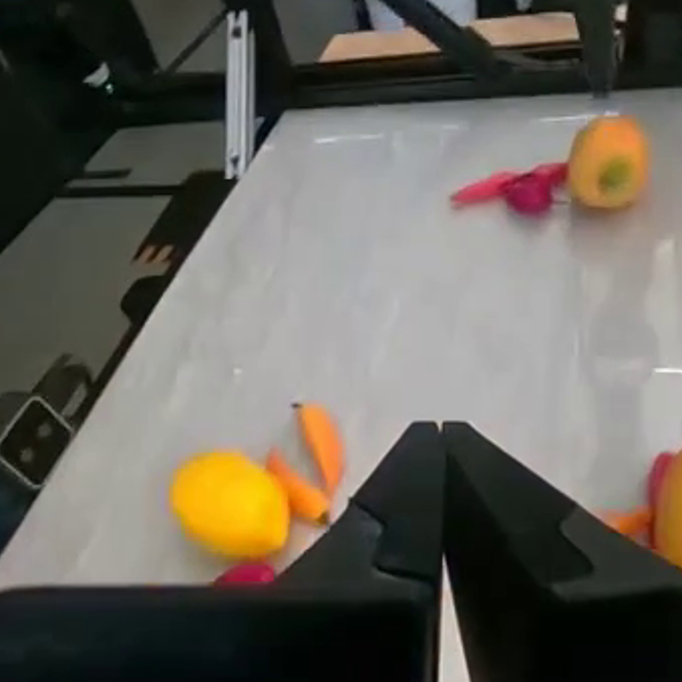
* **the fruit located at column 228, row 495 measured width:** 6 cm
